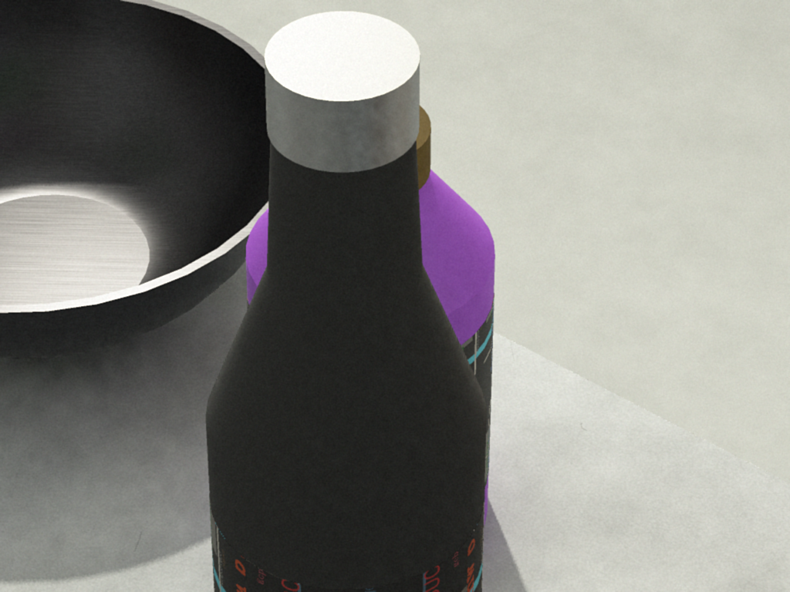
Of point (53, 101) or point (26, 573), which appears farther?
point (53, 101)

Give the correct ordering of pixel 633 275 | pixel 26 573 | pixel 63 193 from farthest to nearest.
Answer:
pixel 633 275 → pixel 63 193 → pixel 26 573

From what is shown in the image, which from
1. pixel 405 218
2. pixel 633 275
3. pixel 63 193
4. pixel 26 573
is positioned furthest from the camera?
pixel 633 275

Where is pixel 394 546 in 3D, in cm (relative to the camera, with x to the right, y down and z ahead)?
(0.0, 5.2, 62.3)

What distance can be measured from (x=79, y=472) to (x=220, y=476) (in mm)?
201

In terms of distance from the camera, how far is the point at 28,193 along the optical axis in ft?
2.996

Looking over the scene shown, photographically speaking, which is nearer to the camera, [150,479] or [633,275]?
[150,479]

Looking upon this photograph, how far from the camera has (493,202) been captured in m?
1.912

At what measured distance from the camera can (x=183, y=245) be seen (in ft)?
2.926

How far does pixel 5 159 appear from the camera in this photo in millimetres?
919

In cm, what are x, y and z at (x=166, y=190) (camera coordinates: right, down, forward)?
(-7.0, -3.2, 90.9)

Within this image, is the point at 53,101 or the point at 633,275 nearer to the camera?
the point at 53,101

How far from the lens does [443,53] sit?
2.038 metres

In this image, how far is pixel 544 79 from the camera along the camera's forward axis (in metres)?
2.015

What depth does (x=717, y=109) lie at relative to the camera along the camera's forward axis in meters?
1.989

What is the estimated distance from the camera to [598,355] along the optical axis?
5.895 feet

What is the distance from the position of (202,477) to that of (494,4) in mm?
1293

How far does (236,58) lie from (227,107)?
0.016 metres

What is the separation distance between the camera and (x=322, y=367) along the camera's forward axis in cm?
60.3

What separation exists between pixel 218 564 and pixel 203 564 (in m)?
0.147

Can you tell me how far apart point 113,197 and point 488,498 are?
0.556ft

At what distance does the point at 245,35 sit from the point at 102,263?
46.41 inches

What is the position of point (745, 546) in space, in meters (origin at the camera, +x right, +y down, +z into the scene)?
(0.094, 0.067, 0.802)
